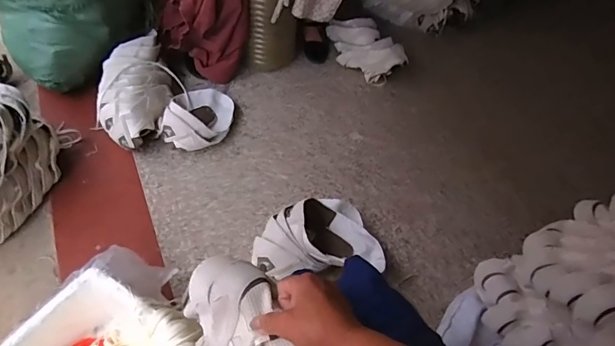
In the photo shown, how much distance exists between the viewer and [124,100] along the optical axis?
1.095 m

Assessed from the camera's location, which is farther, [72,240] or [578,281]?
[72,240]

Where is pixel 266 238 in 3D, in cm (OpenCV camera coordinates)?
(-9.0, 14.3, 90.1)

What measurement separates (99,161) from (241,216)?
0.423 m

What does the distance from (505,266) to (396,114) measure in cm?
60.2

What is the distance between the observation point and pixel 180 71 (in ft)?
4.524

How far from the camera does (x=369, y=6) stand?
1690mm

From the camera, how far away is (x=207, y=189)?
1101 millimetres

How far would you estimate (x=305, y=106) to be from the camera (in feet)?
4.396

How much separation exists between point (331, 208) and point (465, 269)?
0.349 meters

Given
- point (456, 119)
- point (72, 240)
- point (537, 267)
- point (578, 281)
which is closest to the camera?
point (578, 281)

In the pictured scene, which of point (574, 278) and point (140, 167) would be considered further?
point (140, 167)

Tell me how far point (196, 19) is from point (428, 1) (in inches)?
34.89

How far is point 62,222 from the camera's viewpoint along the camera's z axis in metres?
0.984

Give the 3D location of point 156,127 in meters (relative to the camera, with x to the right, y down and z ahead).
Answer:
(-0.412, -0.123, 1.140)

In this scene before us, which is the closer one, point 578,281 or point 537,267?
point 578,281

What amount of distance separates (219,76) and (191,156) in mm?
346

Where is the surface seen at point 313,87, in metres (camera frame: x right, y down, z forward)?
(0.019, -0.285, 1.406)

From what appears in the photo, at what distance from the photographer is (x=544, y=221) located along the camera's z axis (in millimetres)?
1122

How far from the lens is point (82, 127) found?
3.939 feet

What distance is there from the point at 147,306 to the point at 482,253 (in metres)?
0.783

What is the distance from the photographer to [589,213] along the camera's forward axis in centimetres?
84.4

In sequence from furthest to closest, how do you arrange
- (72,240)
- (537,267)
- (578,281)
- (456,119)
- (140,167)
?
(456,119), (140,167), (72,240), (537,267), (578,281)
